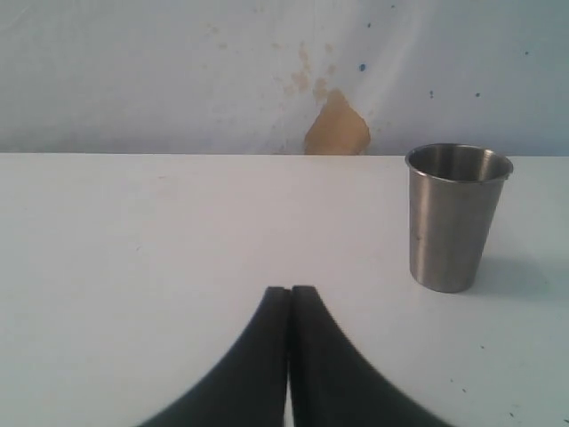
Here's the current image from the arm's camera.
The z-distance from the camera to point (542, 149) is 72.4 centimeters.
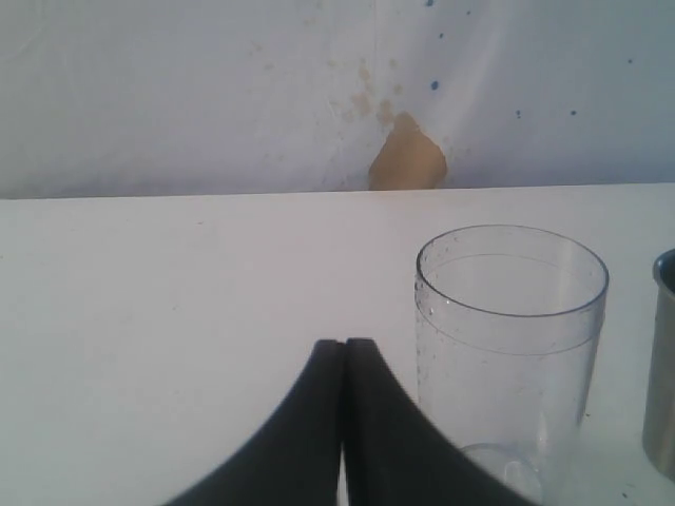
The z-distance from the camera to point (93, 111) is 68.7 centimeters.
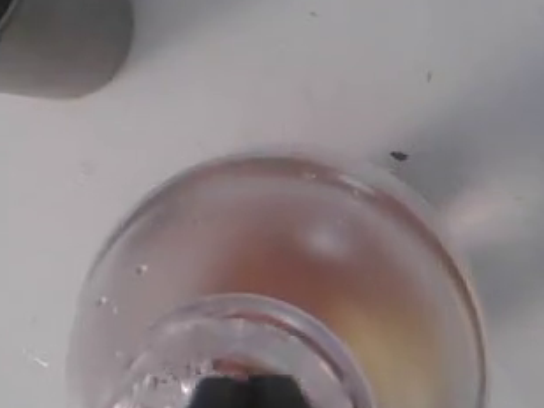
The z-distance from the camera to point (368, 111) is 34.3 centimeters.
